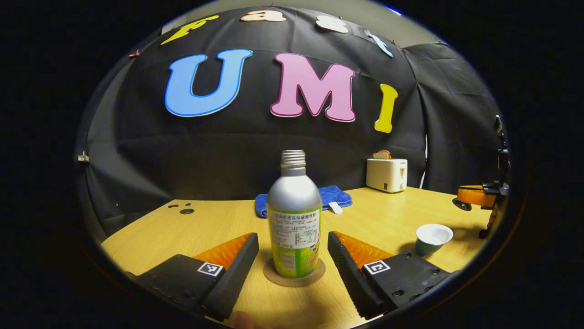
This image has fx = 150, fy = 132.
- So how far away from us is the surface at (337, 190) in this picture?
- About 48 cm.
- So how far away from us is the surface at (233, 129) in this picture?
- About 38 cm.
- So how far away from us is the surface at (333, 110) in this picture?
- About 43 cm.
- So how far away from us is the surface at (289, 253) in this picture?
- About 12 cm.
